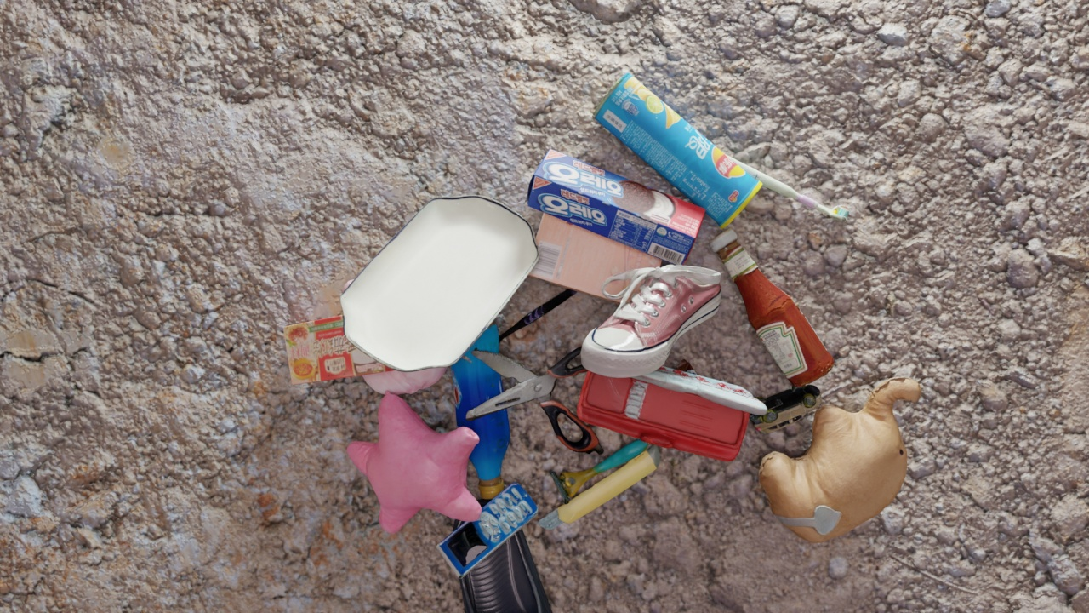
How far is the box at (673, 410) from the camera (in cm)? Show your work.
Edges: (580, 394), (744, 436)
Physical size ~ 19.5 cm
Apparent size = sqrt((744 - 580)**2 + (436 - 394)**2) = 169 px
Focal length ~ 780 px
Depth = focal length * physical size / apparent size = 780 * 19.5 / 169 = 90.0 cm
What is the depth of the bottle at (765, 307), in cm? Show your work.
Edges: (718, 234), (818, 379)
Physical size ~ 21.2 cm
Apparent size = sqrt((818 - 718)**2 + (379 - 234)**2) = 176 px
Depth = focal length * physical size / apparent size = 780 * 21.2 / 176 = 94.0 cm
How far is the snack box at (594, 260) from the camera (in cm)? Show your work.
Edges: (541, 217), (660, 264)
Physical size ~ 15.8 cm
Apparent size = sqrt((660 - 541)**2 + (264 - 217)**2) = 128 px
Depth = focal length * physical size / apparent size = 780 * 15.8 / 128 = 96.3 cm
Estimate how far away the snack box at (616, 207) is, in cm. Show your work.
Edges: (534, 172), (695, 237)
Physical size ~ 20.9 cm
Apparent size = sqrt((695 - 534)**2 + (237 - 172)**2) = 174 px
Depth = focal length * physical size / apparent size = 780 * 20.9 / 174 = 93.7 cm
